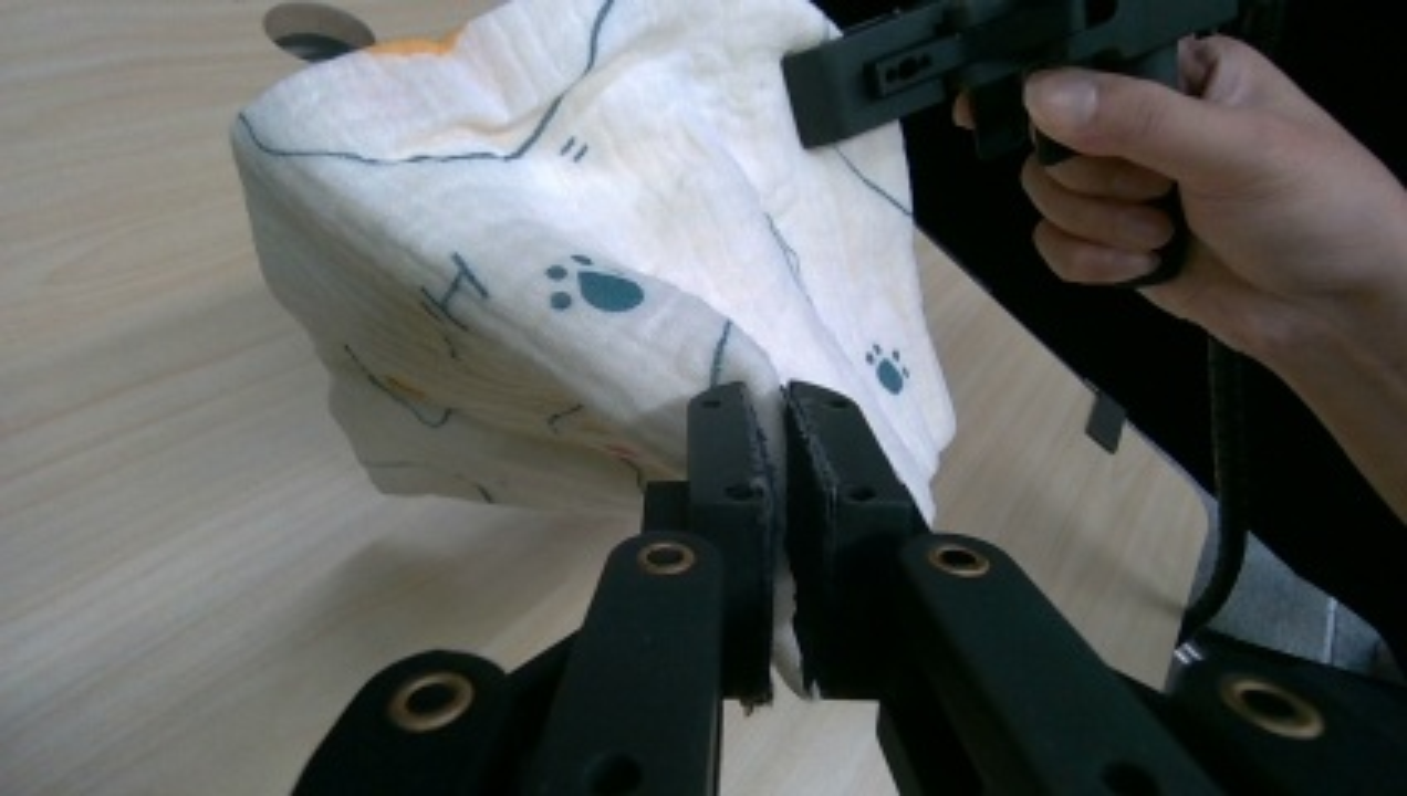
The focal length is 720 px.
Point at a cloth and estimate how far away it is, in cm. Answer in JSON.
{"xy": [545, 247], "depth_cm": 10.4}
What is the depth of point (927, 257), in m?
0.465
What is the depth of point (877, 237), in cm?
19.8
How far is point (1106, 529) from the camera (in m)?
0.393
